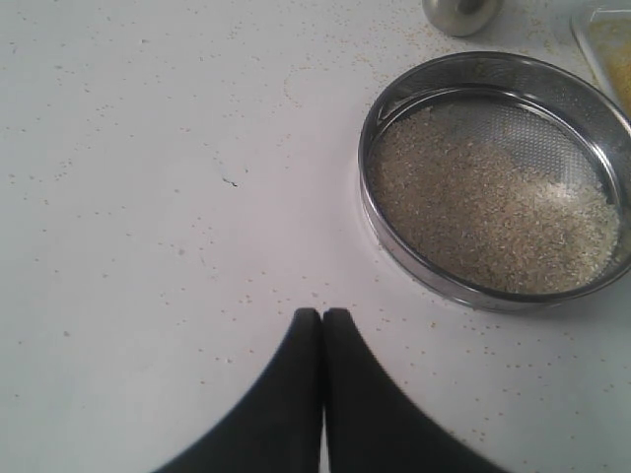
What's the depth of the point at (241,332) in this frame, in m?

0.257m

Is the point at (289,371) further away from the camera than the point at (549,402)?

no

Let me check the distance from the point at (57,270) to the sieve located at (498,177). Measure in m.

0.267m

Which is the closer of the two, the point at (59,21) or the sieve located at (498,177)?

the sieve located at (498,177)

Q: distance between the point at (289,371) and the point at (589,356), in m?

0.222m

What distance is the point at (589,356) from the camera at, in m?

0.247m

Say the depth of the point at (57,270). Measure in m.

0.275m

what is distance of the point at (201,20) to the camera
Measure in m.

0.352m

